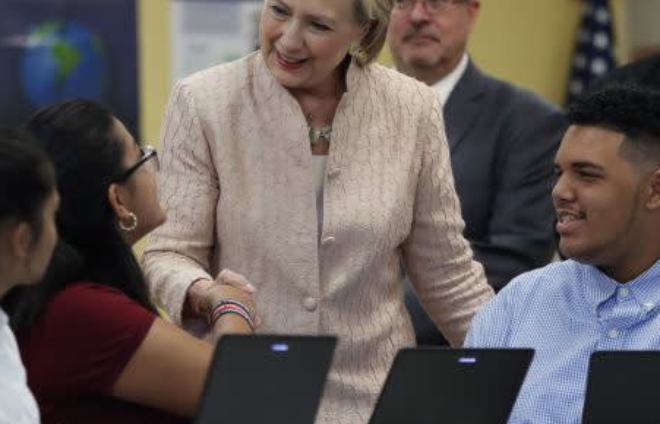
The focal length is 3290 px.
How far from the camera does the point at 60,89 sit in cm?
1227

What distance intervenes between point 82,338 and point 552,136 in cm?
329

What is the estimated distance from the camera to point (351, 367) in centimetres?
577

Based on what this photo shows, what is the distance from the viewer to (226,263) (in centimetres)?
579

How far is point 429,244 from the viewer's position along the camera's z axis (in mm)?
5992

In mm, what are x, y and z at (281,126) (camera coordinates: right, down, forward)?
(-85, -151, 5785)

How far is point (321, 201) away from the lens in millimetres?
5824

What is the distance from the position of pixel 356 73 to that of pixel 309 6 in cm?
36

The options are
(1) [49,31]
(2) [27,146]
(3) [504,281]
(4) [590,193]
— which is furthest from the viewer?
(1) [49,31]

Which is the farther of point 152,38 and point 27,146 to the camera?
point 152,38

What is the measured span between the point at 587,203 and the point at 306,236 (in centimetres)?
49

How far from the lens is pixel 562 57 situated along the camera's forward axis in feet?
43.6

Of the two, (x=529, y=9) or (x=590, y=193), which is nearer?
(x=590, y=193)

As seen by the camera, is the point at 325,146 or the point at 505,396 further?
the point at 325,146

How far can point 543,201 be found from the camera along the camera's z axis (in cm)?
760

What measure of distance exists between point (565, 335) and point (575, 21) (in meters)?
7.82

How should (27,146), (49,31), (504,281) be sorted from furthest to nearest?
(49,31)
(504,281)
(27,146)

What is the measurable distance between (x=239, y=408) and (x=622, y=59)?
9.72 meters

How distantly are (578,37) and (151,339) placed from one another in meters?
8.55

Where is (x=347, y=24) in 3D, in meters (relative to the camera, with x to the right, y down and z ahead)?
(0.03, -0.33, 5.70)

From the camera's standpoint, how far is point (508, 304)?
227 inches

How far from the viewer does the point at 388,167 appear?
19.2 feet

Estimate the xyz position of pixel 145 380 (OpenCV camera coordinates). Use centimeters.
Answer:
(-26, 24, 462)
